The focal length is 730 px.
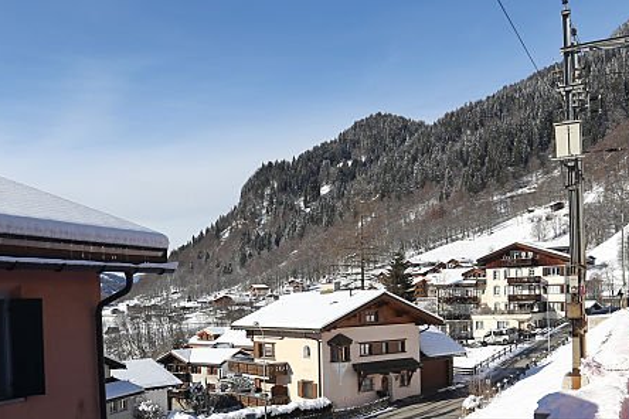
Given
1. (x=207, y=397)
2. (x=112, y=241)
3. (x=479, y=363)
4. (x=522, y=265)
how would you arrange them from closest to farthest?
1. (x=112, y=241)
2. (x=207, y=397)
3. (x=479, y=363)
4. (x=522, y=265)

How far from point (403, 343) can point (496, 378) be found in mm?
6234

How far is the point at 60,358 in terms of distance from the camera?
842 centimetres

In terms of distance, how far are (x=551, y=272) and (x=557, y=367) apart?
4326 centimetres

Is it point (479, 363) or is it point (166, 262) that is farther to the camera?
point (479, 363)

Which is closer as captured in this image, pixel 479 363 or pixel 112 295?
pixel 112 295

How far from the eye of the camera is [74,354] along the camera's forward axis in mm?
8617

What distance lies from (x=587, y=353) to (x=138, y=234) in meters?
20.4

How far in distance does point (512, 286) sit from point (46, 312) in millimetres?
63158

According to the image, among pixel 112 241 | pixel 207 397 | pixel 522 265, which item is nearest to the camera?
pixel 112 241

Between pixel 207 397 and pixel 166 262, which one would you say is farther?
pixel 207 397

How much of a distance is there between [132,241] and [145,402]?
29.2 meters

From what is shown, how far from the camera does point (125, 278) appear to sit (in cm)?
915

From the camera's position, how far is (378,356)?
37668 mm

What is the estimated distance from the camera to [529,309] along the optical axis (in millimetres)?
66080

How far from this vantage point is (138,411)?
33.6m

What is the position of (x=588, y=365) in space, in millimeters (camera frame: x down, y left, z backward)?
(4368, -7515, -20364)

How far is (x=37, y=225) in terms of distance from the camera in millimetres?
7482

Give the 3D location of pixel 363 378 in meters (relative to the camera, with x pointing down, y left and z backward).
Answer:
(8.65, -2.46, -36.74)

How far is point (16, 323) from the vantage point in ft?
25.6

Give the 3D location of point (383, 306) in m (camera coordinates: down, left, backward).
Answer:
(5.15, -3.54, -38.30)

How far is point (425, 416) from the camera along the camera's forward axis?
104 ft

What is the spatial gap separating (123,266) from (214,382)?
35.1m
